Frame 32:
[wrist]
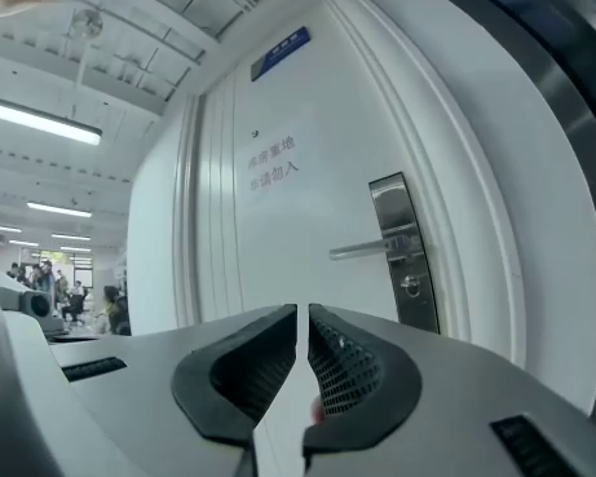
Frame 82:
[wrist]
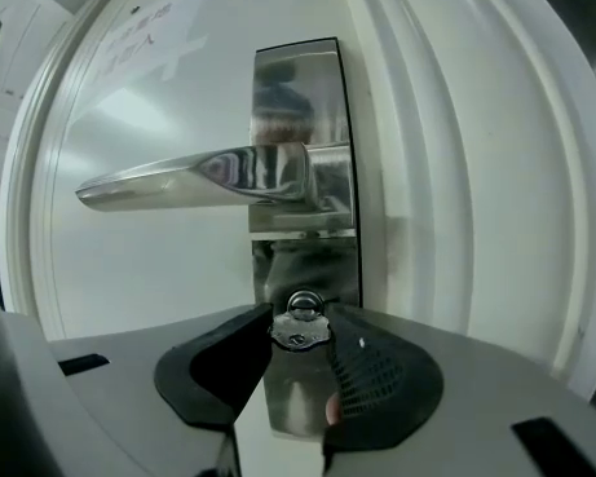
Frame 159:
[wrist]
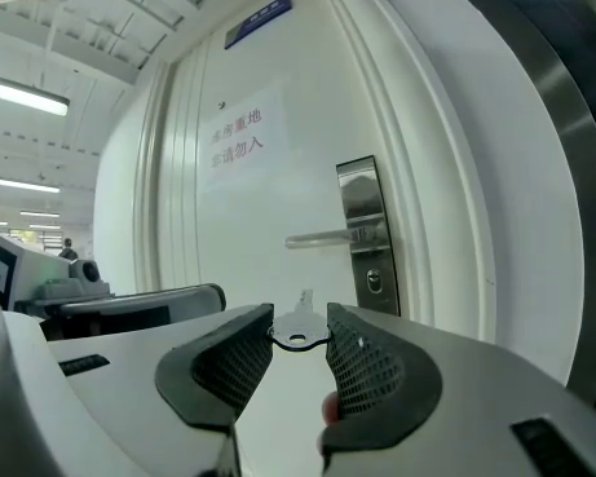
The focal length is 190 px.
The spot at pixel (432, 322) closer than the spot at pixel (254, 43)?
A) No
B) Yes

B) Yes

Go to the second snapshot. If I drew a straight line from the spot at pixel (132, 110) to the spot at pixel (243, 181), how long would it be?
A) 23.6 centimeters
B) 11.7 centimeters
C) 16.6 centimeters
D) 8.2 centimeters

A) 23.6 centimeters

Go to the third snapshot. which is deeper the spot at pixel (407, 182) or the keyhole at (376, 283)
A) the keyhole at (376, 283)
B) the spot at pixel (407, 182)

A) the keyhole at (376, 283)

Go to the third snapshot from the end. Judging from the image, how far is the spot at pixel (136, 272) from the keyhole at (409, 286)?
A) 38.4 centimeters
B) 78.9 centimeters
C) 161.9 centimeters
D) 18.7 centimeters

C) 161.9 centimeters

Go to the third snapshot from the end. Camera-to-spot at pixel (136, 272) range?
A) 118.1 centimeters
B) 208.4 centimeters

A) 118.1 centimeters

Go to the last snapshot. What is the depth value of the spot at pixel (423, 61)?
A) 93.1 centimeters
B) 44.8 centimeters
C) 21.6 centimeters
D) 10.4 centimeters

C) 21.6 centimeters

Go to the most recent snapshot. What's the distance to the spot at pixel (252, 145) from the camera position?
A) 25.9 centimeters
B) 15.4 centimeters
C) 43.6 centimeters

C) 43.6 centimeters

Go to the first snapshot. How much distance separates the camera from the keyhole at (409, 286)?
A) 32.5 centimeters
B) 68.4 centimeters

A) 32.5 centimeters

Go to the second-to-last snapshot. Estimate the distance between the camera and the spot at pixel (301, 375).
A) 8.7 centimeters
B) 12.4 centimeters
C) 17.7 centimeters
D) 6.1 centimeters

B) 12.4 centimeters

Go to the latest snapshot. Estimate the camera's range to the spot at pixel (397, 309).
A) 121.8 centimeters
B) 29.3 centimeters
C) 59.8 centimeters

B) 29.3 centimeters

